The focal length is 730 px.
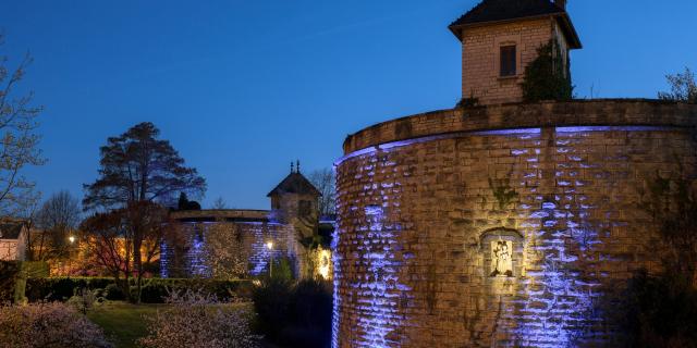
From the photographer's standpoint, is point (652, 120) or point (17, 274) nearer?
point (652, 120)

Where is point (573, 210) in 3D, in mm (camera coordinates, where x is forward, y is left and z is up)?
(11422, -3525, -572)

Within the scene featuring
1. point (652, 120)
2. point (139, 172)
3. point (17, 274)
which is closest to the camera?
point (652, 120)

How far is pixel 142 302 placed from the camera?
1167 inches

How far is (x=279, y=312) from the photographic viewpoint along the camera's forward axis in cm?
2278

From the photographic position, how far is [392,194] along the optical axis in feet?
43.9

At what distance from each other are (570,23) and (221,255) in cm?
2341

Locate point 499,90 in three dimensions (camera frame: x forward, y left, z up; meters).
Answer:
(17.28, -3.58, 1.98)

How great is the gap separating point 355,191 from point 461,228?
9.85 ft

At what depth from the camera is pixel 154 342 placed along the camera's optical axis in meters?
17.2

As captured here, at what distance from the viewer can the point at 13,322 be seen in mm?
14766

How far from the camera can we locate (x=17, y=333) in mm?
15016

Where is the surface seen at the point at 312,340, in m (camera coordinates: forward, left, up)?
(21.80, 1.09, -5.00)

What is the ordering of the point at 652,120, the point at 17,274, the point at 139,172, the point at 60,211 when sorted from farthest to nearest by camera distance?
the point at 60,211, the point at 139,172, the point at 17,274, the point at 652,120

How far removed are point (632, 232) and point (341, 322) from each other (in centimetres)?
617

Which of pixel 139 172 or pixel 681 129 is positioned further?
pixel 139 172

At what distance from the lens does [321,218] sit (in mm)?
44531

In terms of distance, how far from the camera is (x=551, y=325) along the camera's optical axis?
1132cm

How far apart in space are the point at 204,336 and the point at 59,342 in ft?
10.5

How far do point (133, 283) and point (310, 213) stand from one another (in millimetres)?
11325

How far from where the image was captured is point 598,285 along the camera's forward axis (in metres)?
11.2

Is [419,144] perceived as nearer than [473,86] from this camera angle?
Yes

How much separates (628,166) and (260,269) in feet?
91.7
